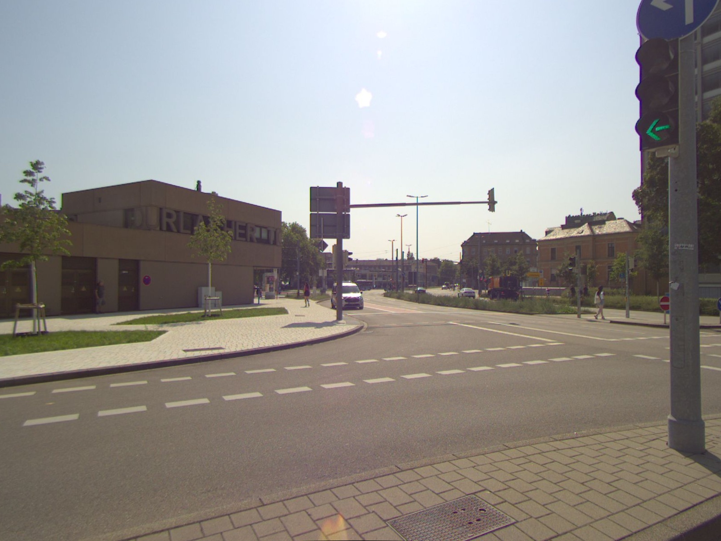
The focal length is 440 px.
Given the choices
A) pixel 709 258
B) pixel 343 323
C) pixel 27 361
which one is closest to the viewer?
pixel 27 361

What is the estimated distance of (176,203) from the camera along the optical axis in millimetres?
28316

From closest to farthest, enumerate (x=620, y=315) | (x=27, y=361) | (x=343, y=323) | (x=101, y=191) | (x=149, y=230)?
(x=27, y=361)
(x=343, y=323)
(x=620, y=315)
(x=149, y=230)
(x=101, y=191)

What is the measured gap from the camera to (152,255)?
26.6m

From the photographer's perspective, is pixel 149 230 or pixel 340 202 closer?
pixel 340 202

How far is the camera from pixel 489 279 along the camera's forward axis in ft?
195

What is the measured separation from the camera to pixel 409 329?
1422cm

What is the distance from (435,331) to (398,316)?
20.9 ft

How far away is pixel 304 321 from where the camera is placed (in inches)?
658

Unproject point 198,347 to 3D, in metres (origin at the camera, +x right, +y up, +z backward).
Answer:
(-3.68, -1.67, -10.01)

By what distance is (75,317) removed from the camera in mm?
19676

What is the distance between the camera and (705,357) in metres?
8.68

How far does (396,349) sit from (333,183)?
13.0 m

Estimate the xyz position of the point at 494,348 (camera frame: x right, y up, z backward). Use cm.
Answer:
(295, -165, -974)

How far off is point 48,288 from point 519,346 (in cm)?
2191

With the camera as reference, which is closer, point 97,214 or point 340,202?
point 340,202

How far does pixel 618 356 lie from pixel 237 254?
2867 cm

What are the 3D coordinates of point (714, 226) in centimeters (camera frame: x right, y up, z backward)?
(2600, 306, -3266)

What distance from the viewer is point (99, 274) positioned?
23722 millimetres

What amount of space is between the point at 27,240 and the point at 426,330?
1338cm

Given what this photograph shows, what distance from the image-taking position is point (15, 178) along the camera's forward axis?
1443 centimetres

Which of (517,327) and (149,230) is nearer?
(517,327)

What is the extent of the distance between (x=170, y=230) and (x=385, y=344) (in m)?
21.6
